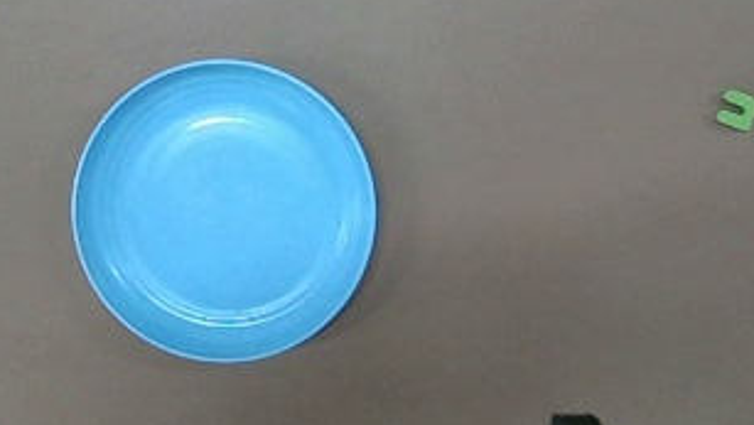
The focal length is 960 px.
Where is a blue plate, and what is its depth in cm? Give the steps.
Position in the image: (222, 185)
Edges: (72, 210), (374, 210)
Size in the image = 374 - 72 = 302 px
Actual size: about 19.7 cm
Depth = focal length * actual size / size in the image = 960 * 19.7 / 302 = 62.6 cm
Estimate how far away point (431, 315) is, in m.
0.641
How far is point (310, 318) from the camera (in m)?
0.621
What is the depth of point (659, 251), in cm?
63.7
